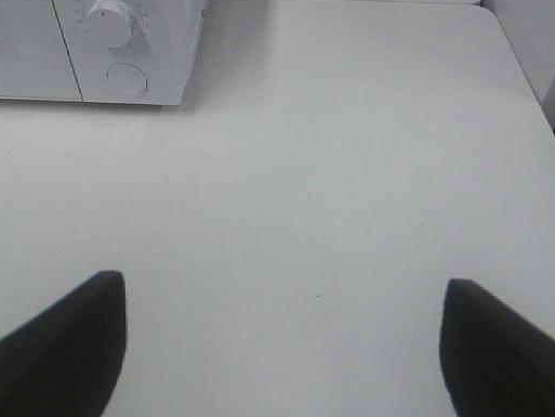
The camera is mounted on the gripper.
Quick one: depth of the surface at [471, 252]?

41.3 centimeters

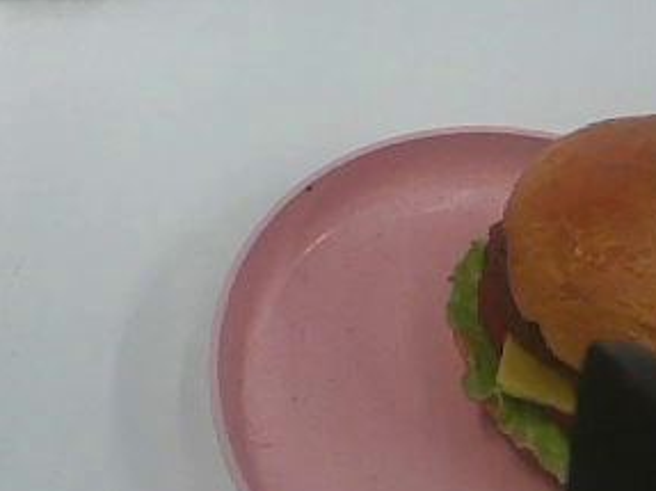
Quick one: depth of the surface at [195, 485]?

36.9 centimeters

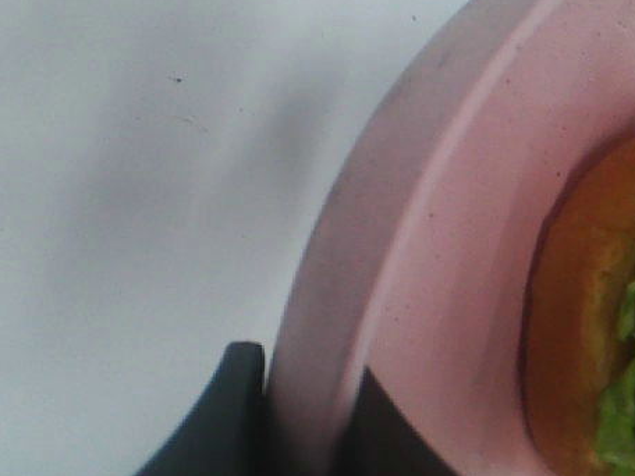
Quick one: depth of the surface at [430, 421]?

14.5 centimeters

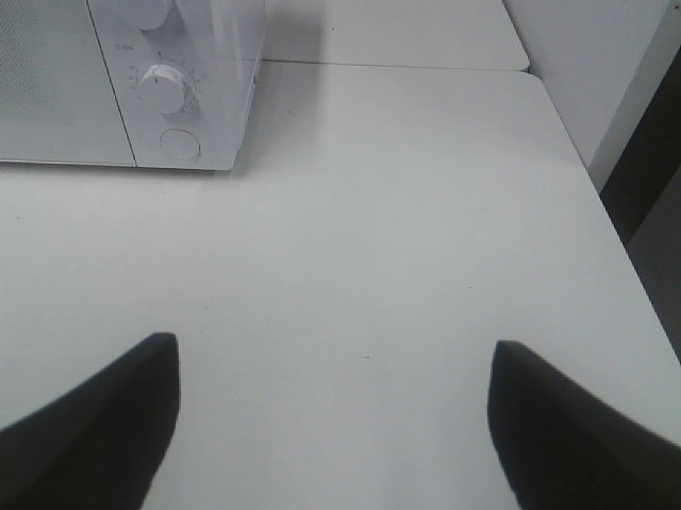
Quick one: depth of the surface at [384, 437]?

34.1 centimeters

